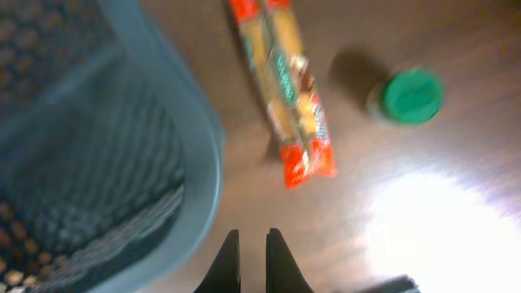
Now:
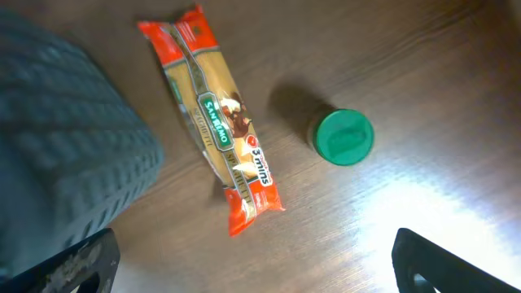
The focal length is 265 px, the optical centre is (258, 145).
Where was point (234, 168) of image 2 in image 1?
[297, 122]
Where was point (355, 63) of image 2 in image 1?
[420, 36]
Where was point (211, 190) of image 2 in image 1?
[265, 148]
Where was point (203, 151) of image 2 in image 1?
[268, 105]
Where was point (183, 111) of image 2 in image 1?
[252, 65]
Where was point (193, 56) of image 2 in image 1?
[270, 13]
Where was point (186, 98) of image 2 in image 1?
[257, 53]
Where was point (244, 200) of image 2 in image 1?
[305, 153]
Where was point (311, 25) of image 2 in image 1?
out of view
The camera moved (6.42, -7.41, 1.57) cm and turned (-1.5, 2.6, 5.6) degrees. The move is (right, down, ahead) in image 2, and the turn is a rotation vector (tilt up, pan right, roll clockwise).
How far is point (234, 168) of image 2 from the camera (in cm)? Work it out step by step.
Match in image 1: (297, 122)
Lens distortion: small
With the camera's turn undone = (297, 122) rotated by (1.5, -2.6, -5.6) degrees = (282, 112)
Shift in y = 112 − 168 = -56 px
Pixels from centre = 112 − 145 = -33 px
Depth = (focal length × move down − pixels from centre × move ahead) / shift = (265 × (-7.41) − (-33) × 1.57) / (-56) = (-1963.65 − (-51.81)) / (-56) = -1911.84 / (-56) = 34.1 cm
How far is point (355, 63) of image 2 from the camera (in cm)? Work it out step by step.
Match in image 1: (420, 36)
Lens distortion: small
With the camera's turn undone = (420, 36) rotated by (1.5, -2.6, -5.6) degrees = (394, 16)
Shift in y = 16 − 63 = -47 px
Pixels from centre = 16 − 145 = -129 px
Depth = (focal length × move down − pixels from centre × move ahead) / shift = (265 × (-7.41) − (-129) × 1.57) / (-47) = (-1963.65 − (-202.53)) / (-47) = -1761.12 / (-47) = 37.5 cm
